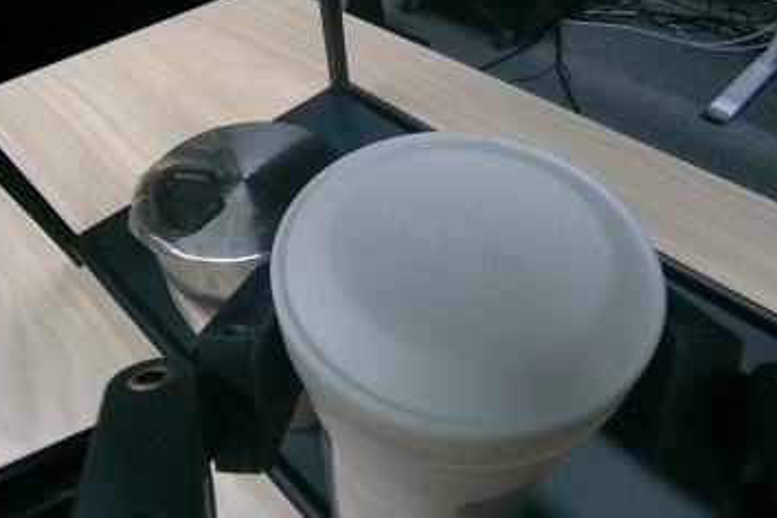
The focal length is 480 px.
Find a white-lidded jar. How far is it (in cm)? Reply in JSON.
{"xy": [470, 288], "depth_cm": 6.8}
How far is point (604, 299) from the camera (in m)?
0.068
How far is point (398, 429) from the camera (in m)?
0.058
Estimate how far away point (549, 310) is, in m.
0.066
